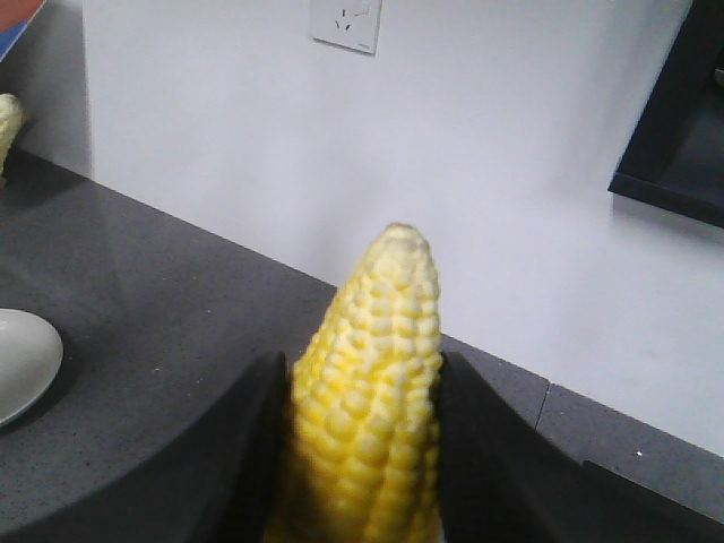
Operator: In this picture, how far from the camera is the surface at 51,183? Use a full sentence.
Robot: In camera coordinates, the surface at 51,183 has a depth of 39.7 in.
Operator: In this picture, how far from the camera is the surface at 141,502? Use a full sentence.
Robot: In camera coordinates, the surface at 141,502 has a depth of 2.5 in.
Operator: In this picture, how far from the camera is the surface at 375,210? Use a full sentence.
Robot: In camera coordinates, the surface at 375,210 has a depth of 30.5 in.
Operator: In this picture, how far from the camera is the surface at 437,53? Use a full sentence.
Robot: In camera coordinates, the surface at 437,53 has a depth of 24.8 in.
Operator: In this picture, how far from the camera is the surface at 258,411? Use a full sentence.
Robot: In camera coordinates, the surface at 258,411 has a depth of 3.6 in.
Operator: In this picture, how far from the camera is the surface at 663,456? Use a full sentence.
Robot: In camera coordinates, the surface at 663,456 has a depth of 26.0 in.
